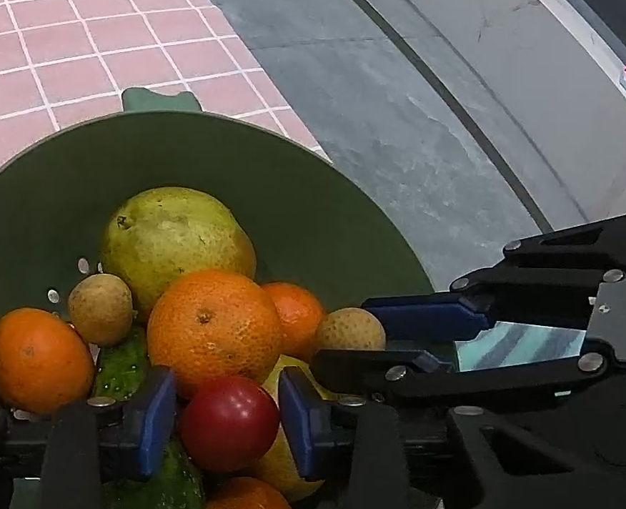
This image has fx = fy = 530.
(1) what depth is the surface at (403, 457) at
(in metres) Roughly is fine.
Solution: 0.08 metres
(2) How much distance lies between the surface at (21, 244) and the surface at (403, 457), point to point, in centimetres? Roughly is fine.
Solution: 16 centimetres
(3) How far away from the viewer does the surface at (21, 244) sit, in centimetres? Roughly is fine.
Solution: 18 centimetres
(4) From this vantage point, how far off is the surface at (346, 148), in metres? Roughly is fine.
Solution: 1.00 metres
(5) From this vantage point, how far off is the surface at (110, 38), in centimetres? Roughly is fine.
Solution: 33 centimetres
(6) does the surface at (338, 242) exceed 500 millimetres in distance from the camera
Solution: No
